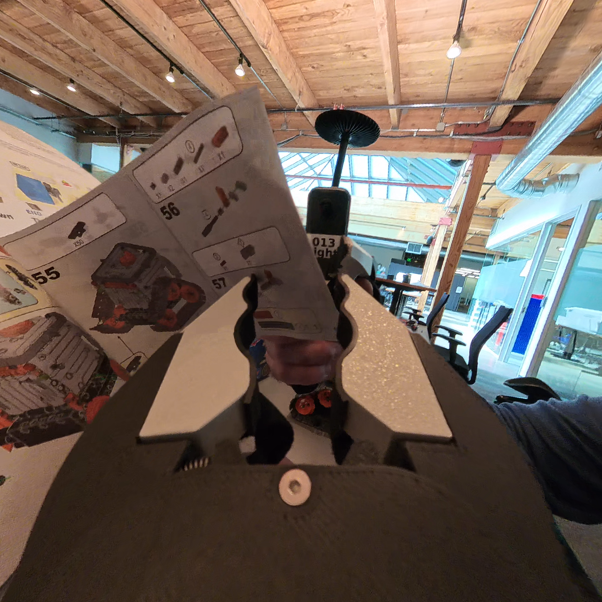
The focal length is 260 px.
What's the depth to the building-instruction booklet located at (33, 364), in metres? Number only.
0.107
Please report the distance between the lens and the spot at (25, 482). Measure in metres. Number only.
0.090
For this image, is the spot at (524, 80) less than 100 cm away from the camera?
No
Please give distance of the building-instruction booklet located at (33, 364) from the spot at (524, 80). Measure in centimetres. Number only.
403.8
